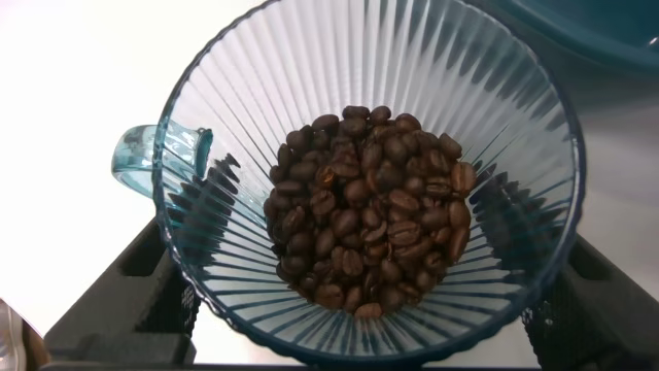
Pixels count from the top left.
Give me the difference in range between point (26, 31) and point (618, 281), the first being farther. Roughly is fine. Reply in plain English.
Depth difference is 6 inches.
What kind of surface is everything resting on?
Things are resting on a plain, pale, smooth surface.
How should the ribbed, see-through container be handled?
Keep it upright and grip gently
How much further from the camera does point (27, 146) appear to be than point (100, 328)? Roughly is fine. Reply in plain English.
By about 5 inches.
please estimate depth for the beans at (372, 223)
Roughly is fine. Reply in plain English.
4 inches or so.
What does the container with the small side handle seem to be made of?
Clear glass or plastic
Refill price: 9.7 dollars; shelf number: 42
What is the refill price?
The refill price is 9.7 dollars.
